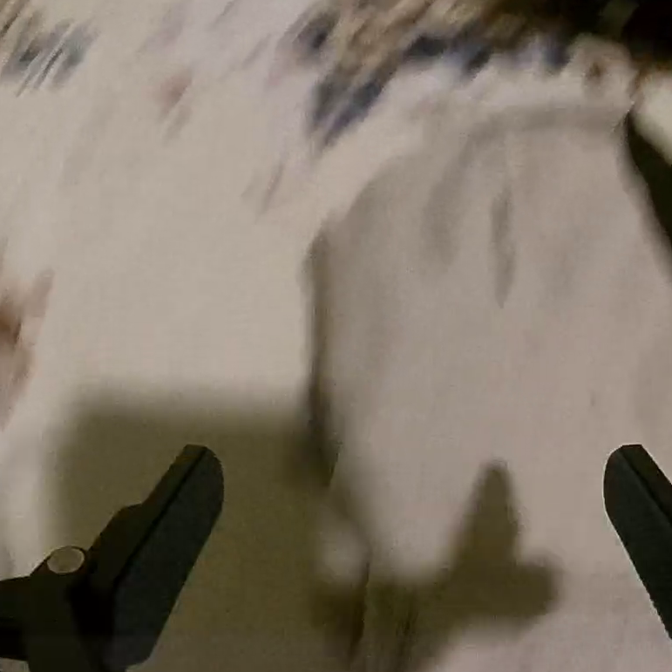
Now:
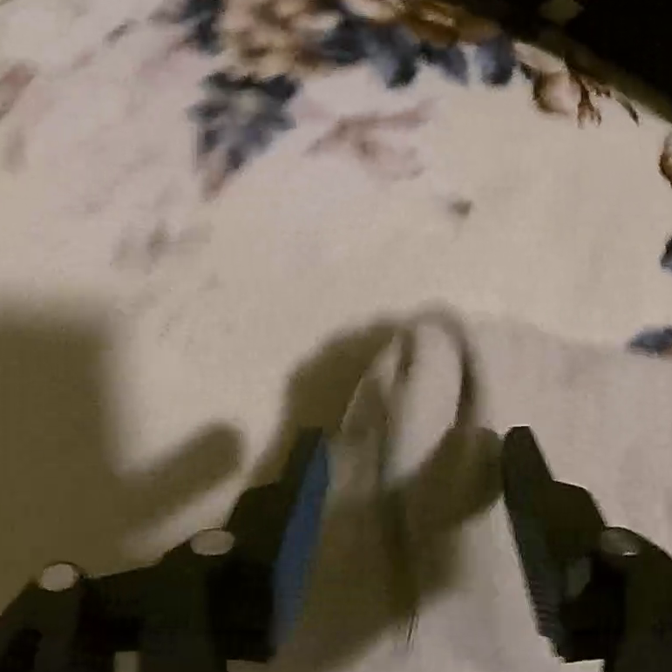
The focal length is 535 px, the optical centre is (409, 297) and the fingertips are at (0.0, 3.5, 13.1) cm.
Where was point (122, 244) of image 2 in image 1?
[245, 213]
